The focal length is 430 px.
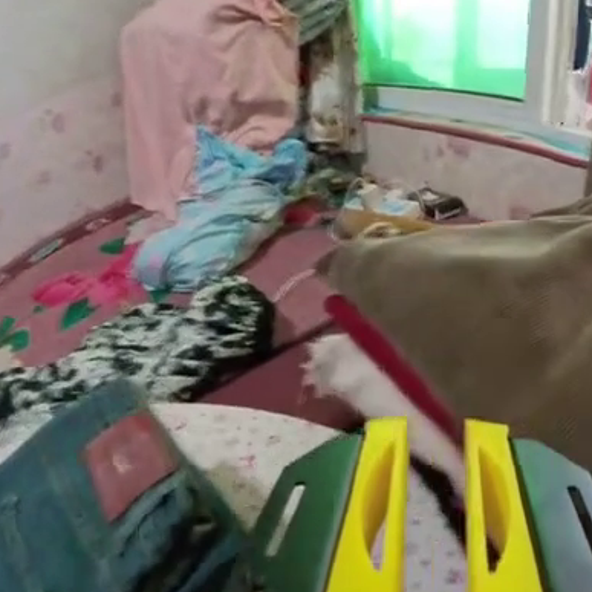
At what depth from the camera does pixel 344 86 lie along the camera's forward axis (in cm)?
184.7

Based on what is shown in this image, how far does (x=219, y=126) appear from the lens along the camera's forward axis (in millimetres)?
1744

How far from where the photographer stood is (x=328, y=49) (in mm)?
1803

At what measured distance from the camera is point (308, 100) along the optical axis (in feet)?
6.137

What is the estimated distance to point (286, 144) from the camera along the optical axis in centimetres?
174.2

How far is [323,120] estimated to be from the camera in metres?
1.866

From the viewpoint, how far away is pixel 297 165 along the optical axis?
172.0 cm
